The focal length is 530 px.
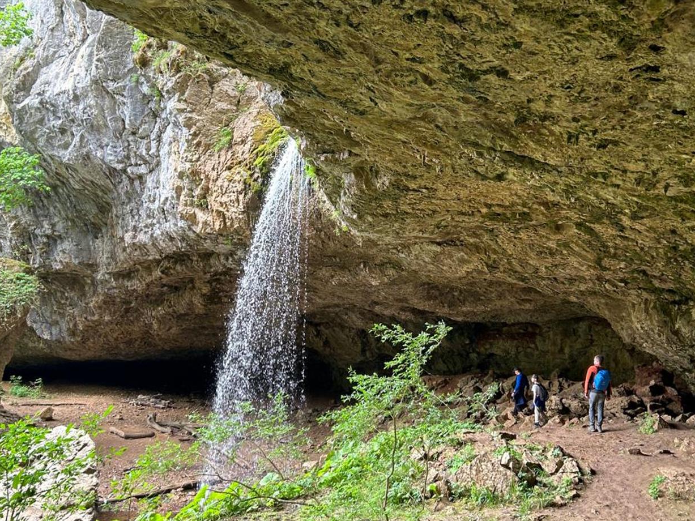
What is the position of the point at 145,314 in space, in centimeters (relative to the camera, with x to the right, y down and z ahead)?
(-548, 147, 1438)

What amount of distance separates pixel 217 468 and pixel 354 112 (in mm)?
7666

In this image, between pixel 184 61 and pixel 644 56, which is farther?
pixel 184 61

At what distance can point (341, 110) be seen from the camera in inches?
168

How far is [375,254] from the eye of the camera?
30.9ft

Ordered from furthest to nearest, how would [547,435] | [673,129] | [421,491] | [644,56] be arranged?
[547,435] → [421,491] → [673,129] → [644,56]

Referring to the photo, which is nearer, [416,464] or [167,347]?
[416,464]

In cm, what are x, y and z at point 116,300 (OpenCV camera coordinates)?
(-602, 104, 1381)

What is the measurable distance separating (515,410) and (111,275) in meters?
9.79

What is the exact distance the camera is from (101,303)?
13962 millimetres

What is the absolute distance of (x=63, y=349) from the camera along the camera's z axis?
16.2m

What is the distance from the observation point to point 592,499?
5.53 m

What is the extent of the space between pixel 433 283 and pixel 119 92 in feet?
23.9

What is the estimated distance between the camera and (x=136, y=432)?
1232 cm

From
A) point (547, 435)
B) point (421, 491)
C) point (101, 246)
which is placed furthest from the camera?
point (101, 246)

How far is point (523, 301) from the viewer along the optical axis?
10.3m

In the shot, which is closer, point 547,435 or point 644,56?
point 644,56

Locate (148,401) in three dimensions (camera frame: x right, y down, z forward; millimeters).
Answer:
(-5956, 4204, 15840)

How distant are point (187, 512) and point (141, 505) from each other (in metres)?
1.54

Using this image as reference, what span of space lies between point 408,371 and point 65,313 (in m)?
13.2

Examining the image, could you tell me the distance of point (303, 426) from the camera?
1338 centimetres

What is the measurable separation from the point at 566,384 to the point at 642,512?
18.8 feet

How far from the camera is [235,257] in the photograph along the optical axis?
35.1ft
